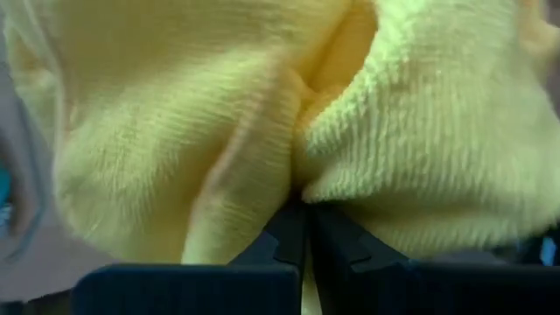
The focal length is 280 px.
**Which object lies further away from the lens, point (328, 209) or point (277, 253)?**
Point (328, 209) is the more distant one.

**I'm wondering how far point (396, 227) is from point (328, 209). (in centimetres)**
About 2 cm apart.

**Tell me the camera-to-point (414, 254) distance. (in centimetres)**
Somewhere near 9 cm.

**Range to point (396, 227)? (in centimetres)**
Roughly 9 cm.

